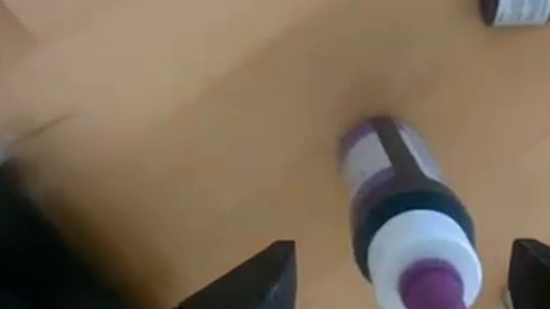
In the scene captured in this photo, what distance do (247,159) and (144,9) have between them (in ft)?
0.222

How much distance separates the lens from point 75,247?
0.237 metres

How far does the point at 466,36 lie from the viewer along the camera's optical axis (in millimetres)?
203

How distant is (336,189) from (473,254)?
0.099 meters

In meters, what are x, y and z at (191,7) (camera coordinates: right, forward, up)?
(-0.029, 0.204, 0.053)

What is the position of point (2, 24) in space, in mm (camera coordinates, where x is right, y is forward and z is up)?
(-97, 209, 47)

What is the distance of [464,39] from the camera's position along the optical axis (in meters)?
0.204

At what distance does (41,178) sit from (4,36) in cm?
5.5

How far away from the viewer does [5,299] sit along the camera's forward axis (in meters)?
0.208

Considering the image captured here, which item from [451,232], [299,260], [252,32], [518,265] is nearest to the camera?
[518,265]

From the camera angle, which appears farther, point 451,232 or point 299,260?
point 299,260

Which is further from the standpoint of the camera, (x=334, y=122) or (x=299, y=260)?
(x=299, y=260)

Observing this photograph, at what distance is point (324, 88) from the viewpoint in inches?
8.35

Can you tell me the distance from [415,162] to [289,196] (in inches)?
2.98

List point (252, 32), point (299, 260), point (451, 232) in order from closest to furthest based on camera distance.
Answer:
point (451, 232), point (252, 32), point (299, 260)

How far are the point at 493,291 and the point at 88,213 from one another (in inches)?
7.09

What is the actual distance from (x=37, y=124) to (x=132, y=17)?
0.184ft

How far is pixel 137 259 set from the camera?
0.239 m

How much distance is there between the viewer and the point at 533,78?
208mm

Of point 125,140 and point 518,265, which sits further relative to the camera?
point 125,140

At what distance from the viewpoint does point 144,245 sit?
237 millimetres

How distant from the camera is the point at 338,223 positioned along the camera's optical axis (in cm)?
23.1

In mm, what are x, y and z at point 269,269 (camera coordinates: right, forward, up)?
(-1, 90, -19)
